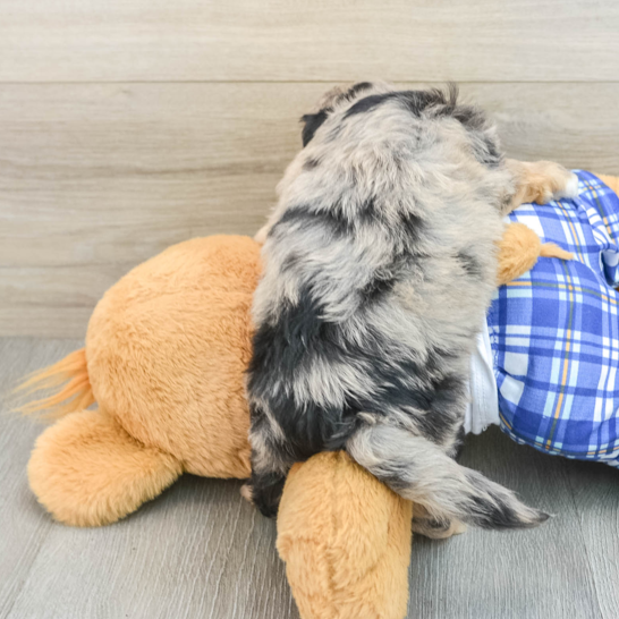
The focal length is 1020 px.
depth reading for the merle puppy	24.4 inches
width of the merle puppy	5.6 inches
